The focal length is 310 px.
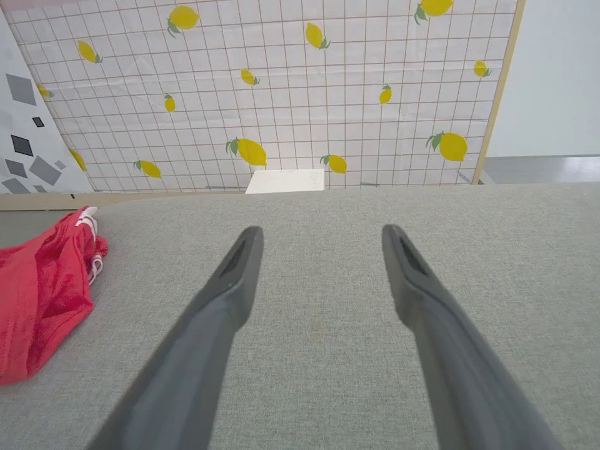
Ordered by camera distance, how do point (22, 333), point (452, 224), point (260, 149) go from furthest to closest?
point (260, 149) > point (452, 224) > point (22, 333)

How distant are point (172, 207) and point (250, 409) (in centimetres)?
31.0

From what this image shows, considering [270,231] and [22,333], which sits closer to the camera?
[22,333]

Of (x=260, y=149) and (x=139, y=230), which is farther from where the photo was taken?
(x=260, y=149)

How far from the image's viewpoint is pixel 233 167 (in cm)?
98.4

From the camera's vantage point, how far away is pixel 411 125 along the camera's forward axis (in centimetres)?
85.1

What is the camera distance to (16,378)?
23.5 cm

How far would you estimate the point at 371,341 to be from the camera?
0.776ft

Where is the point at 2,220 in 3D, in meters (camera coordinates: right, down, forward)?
(-1.106, -0.017, 1.137)

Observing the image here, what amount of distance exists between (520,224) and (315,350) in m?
0.27

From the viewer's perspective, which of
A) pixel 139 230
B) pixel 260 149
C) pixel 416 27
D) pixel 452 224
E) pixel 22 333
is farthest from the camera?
pixel 260 149

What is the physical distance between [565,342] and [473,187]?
0.24 meters

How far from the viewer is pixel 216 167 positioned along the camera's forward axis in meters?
0.99

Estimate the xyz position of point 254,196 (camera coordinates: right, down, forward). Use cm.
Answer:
(-6.5, -4.1, 43.4)

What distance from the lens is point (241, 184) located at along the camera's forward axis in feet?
3.35

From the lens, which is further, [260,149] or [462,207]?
[260,149]

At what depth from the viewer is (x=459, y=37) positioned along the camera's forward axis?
707mm

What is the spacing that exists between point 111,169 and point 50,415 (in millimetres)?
971

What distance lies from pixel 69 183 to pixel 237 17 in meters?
0.81

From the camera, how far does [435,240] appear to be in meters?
0.32

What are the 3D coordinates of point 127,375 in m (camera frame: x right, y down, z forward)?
(-0.130, 0.114, 0.237)

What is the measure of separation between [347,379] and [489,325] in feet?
0.39

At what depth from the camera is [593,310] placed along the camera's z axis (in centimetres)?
23.7
